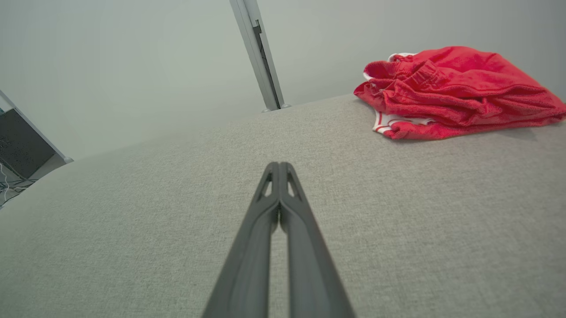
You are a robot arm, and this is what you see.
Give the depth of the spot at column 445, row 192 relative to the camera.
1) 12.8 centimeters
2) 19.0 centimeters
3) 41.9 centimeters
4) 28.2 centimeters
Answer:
2) 19.0 centimeters
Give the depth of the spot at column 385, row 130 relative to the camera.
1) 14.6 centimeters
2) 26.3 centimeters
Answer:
2) 26.3 centimeters
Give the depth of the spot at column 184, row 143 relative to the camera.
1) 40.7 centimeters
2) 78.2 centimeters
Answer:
1) 40.7 centimeters
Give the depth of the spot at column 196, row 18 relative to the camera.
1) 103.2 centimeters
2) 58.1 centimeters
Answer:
2) 58.1 centimeters
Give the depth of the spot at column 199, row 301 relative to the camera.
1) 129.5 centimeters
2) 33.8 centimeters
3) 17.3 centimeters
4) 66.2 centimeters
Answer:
3) 17.3 centimeters
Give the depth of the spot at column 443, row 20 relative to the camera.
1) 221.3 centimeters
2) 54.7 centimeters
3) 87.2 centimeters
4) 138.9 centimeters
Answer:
2) 54.7 centimeters
